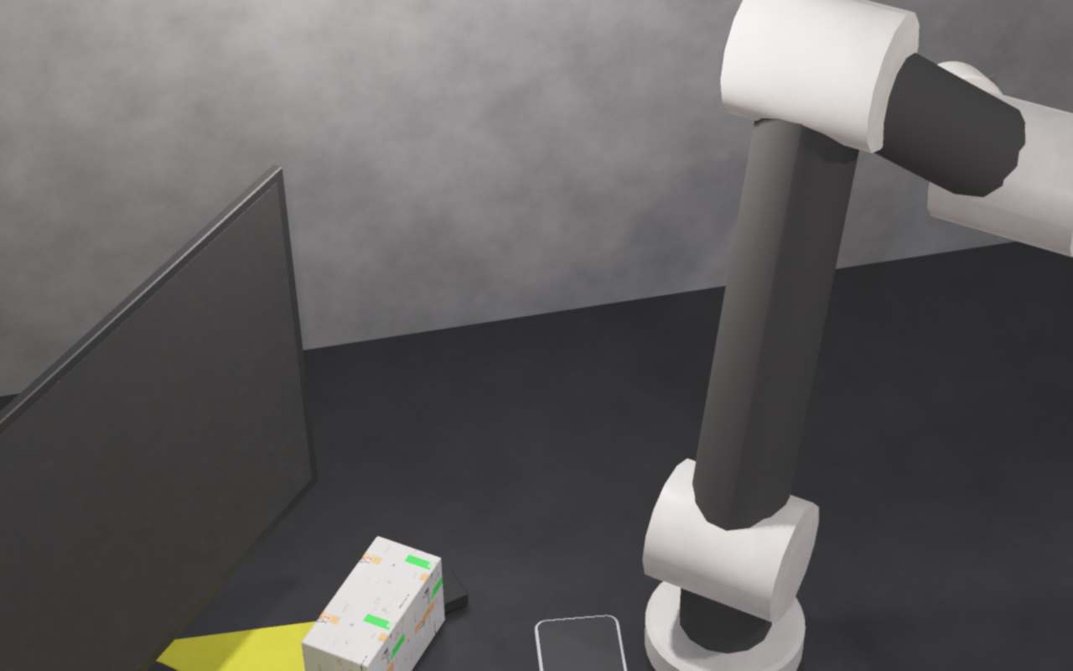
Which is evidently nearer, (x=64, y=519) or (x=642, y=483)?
(x=64, y=519)

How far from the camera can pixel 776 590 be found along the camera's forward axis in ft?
5.326

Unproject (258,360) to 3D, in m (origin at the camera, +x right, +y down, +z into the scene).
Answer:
(-0.219, 0.020, 1.591)

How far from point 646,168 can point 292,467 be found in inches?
20.48

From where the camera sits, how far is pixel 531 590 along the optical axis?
1.810m

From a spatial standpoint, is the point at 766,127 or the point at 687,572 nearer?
the point at 766,127

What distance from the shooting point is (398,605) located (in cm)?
168.9

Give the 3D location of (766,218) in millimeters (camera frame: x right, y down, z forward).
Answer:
(172, -87, 1505)

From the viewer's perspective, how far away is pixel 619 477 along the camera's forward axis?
1.917 m

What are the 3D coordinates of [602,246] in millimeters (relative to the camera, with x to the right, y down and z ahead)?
(67, -91, 2058)

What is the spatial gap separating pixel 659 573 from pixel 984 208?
400mm

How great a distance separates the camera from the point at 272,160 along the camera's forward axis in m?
1.901

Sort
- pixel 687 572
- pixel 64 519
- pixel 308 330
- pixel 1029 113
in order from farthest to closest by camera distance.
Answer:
pixel 308 330
pixel 687 572
pixel 1029 113
pixel 64 519

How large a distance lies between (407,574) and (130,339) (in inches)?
15.63

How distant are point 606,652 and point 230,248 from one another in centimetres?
50.7

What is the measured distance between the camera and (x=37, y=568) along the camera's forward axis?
1.411 m

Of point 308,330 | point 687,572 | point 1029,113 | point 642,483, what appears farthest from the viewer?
point 308,330

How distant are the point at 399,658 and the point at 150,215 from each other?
1.656ft

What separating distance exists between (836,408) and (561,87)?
16.36 inches

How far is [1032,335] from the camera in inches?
81.33

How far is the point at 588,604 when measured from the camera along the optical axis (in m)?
1.797

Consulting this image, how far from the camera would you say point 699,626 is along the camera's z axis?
1.700 m

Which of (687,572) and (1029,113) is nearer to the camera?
(1029,113)
